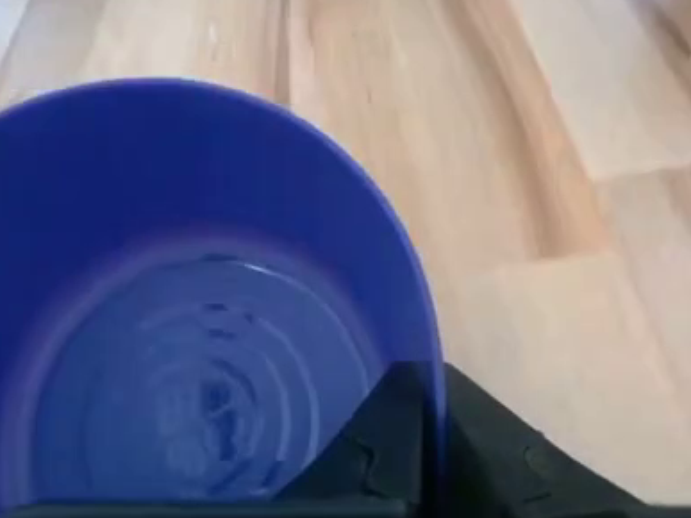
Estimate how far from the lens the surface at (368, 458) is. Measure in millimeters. about 67mm
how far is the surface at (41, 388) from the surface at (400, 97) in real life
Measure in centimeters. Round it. about 15cm
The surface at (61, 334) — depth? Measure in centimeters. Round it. about 14cm
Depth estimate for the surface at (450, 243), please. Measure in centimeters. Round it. about 17cm
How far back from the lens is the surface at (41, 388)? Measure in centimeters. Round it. about 14cm
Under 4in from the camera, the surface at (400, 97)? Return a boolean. false
